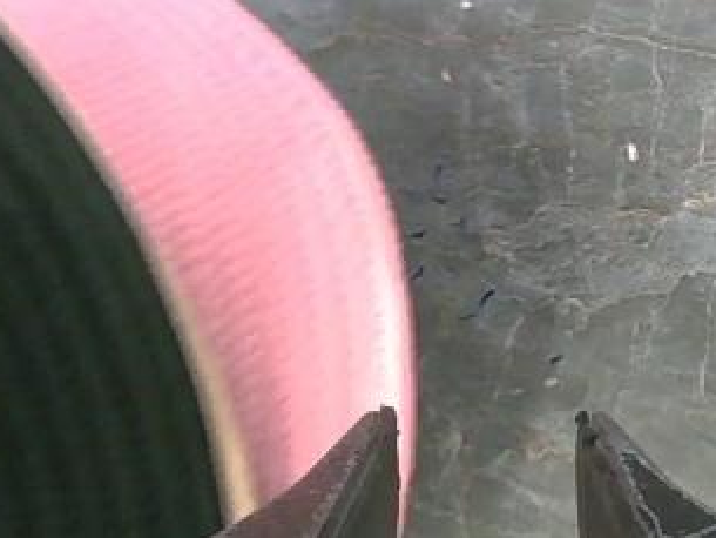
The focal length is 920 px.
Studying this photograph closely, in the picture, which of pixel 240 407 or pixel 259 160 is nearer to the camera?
pixel 240 407

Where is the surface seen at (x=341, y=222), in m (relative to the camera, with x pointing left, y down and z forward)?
(0.003, -0.009, 0.192)

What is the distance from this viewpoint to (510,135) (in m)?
0.30

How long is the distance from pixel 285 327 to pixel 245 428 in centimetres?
2.2

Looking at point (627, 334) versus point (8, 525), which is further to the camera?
point (627, 334)

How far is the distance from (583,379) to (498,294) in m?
0.04

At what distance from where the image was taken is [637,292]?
0.874 feet

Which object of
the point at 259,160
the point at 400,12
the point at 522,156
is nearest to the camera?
the point at 259,160

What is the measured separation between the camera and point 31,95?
0.533ft

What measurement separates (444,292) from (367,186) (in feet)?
0.38

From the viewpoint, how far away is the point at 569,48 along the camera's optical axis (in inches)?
11.28

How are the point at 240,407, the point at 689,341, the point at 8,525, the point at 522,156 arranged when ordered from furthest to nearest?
the point at 522,156 > the point at 689,341 > the point at 240,407 > the point at 8,525

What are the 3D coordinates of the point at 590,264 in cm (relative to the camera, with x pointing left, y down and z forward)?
(-7.1, -0.2, 27.6)

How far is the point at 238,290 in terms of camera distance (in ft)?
0.59

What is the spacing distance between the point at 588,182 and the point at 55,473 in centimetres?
18.4

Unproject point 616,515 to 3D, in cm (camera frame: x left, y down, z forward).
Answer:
(-2.8, 2.7, 9.7)

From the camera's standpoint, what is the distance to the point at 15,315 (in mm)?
154

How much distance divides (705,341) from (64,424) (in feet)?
0.58

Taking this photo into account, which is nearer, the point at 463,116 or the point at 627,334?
the point at 627,334

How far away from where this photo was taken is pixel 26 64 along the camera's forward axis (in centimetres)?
16.4

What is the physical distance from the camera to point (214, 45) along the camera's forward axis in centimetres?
21.9

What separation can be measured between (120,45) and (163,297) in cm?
7.5

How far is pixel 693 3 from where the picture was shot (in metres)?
0.26
